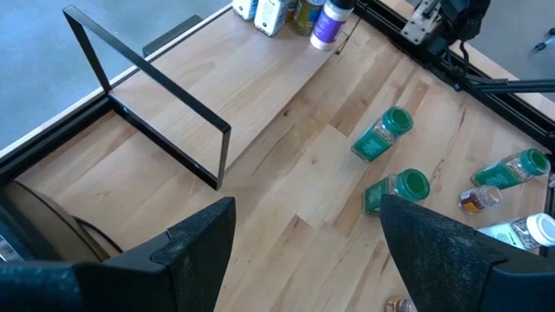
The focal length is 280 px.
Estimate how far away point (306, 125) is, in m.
0.503
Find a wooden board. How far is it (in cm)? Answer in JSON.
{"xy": [310, 263], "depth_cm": 40.2}
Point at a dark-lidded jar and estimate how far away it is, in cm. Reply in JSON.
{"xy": [392, 126], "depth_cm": 41.2}
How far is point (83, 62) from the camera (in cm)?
131.0
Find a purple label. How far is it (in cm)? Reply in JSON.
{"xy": [328, 26], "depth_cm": 48.2}
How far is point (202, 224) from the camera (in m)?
0.078
